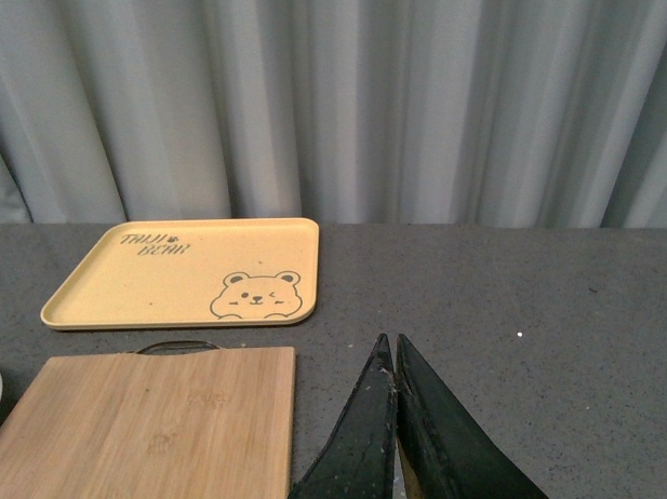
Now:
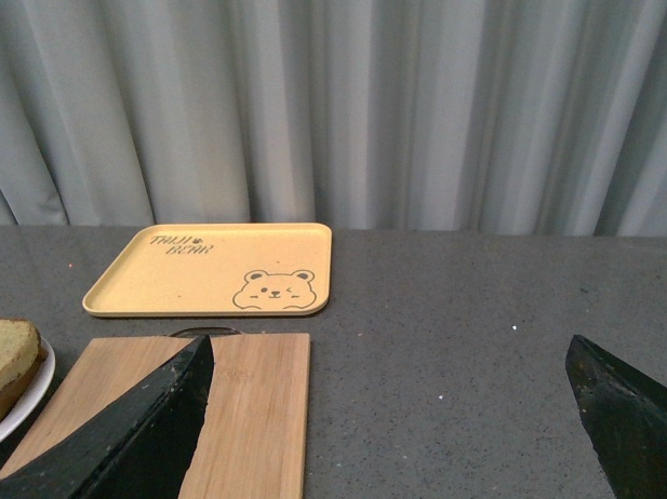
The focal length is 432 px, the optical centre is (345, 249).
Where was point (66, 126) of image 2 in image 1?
[19, 115]
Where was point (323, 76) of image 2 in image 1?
[307, 56]
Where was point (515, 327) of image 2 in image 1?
[520, 334]
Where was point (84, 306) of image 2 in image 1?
[43, 318]
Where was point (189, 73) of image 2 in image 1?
[156, 54]
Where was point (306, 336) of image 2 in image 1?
[290, 350]
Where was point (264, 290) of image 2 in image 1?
[245, 295]
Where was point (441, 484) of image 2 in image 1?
out of view
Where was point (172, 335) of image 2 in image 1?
[140, 351]
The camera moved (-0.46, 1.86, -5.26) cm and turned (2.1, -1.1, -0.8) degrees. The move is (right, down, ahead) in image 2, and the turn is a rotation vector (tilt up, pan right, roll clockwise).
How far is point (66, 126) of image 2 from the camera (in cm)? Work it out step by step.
In image 1: (19, 115)
Lens distortion: small
Corrected for the turn = (19, 115) rotated by (-2.1, 1.1, 0.8) degrees = (37, 130)
Disparity in x = 37 - 66 = -29 px
Pixels from centre = 37 - 345 = -308 px
Depth = (focal length * move right - pixels from centre * move ahead) / disparity = (432 * (-0.46) - (-308) * (-5.26)) / (-29) = (-198.72 - 1620.08) / (-29) = -1818.8 / (-29) = 62.7 cm
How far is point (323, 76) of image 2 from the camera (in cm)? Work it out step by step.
In image 1: (307, 56)
Lens distortion: small
Corrected for the turn = (307, 56) rotated by (-2.1, 1.1, 0.8) degrees = (318, 75)
Disparity in x = 318 - 323 = -5 px, too small to triangulate
Depth ≈ 64.1 cm
